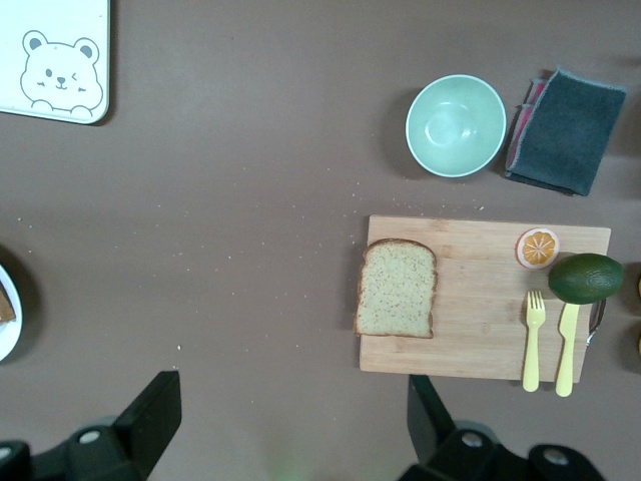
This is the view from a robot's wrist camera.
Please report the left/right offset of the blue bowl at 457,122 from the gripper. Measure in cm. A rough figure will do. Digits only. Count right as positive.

19

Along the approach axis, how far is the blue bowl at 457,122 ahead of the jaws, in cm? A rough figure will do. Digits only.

36

